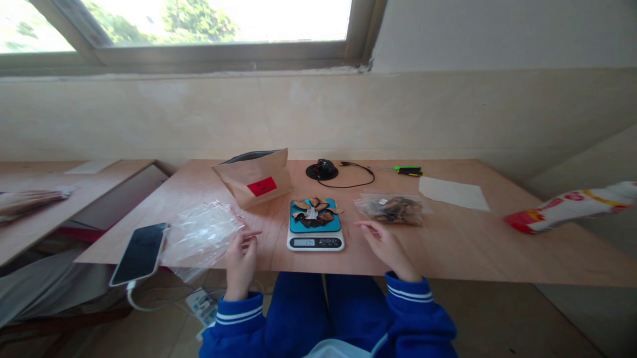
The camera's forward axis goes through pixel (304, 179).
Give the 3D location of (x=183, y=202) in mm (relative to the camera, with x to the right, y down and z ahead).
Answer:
(-380, 95, 500)

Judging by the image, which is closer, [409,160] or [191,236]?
[191,236]

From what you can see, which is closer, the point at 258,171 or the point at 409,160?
the point at 258,171

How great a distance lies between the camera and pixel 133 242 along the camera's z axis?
386 mm

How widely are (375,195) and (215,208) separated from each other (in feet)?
1.551

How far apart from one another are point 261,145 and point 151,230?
0.485 m

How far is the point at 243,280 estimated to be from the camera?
269 millimetres

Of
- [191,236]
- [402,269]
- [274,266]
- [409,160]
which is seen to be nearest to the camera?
[402,269]

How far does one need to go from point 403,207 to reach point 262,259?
0.377 meters

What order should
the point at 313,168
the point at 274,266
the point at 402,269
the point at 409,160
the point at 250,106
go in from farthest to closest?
the point at 409,160 > the point at 313,168 > the point at 250,106 > the point at 274,266 > the point at 402,269

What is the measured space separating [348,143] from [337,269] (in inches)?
21.64

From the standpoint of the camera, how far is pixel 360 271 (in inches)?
13.35

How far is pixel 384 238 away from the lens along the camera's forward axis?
0.304 meters

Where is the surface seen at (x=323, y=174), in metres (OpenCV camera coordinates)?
(0.071, -0.028, 0.588)

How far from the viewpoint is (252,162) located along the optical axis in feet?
1.125

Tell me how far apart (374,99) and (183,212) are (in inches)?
28.59

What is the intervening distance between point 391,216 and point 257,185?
0.358 m

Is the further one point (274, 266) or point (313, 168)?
point (313, 168)

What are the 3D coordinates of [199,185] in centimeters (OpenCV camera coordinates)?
(-37.5, 2.3, 57.0)

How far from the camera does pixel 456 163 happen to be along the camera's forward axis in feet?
2.205

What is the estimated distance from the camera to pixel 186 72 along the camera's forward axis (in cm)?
44.6

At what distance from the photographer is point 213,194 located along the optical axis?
0.542 meters

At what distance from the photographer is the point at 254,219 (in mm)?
451
